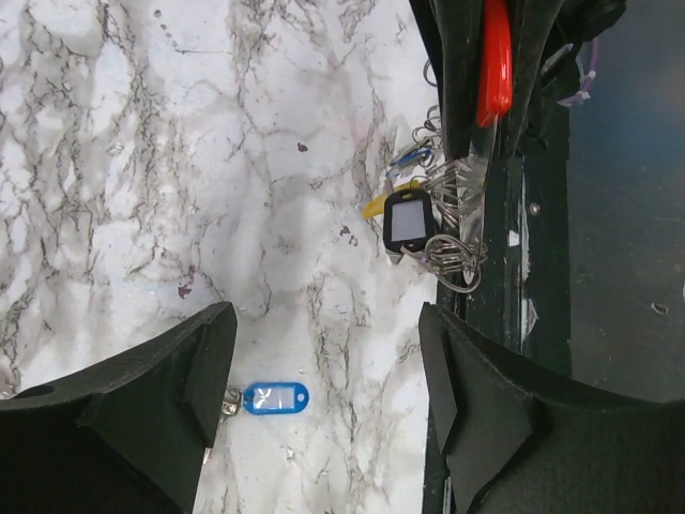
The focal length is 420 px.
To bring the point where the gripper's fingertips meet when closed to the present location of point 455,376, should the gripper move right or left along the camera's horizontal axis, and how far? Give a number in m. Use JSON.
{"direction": "right", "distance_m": 0.035}

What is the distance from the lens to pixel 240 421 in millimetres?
299

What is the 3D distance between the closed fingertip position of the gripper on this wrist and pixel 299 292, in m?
0.18

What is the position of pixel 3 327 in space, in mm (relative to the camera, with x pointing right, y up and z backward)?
(-215, -41, -261)

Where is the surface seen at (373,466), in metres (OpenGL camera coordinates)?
(0.021, -0.159, -0.326)

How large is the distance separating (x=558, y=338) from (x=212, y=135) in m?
0.37

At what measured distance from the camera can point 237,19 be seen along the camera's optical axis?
0.36 meters

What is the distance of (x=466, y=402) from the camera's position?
98 millimetres

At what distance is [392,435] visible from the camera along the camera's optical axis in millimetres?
337

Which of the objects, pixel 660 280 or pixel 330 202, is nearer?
pixel 330 202

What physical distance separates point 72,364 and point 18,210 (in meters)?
0.11

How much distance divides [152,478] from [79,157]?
0.922ft

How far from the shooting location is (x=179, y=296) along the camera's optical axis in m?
0.30

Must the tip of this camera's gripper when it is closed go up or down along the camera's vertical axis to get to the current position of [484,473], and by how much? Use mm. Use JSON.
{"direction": "down", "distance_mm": 25}

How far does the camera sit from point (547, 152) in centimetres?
45.4

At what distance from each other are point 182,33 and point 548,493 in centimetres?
38.9

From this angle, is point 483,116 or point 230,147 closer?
point 483,116

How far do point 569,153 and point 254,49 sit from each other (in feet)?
1.16

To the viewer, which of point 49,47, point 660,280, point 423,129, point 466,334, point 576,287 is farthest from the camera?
point 660,280

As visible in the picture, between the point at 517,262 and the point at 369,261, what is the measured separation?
0.16m

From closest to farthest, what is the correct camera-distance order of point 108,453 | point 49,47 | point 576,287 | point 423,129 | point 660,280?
point 108,453 < point 49,47 < point 423,129 < point 576,287 < point 660,280

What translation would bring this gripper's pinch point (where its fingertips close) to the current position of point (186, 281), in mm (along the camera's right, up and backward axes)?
(-109, 5, -155)

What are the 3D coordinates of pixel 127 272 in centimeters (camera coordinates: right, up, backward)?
(-15.3, -0.7, -29.2)

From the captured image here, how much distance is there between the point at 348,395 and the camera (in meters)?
0.33

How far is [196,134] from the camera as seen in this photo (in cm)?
32.7

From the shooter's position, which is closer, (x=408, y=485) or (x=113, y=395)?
(x=113, y=395)

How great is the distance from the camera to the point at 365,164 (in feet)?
1.23
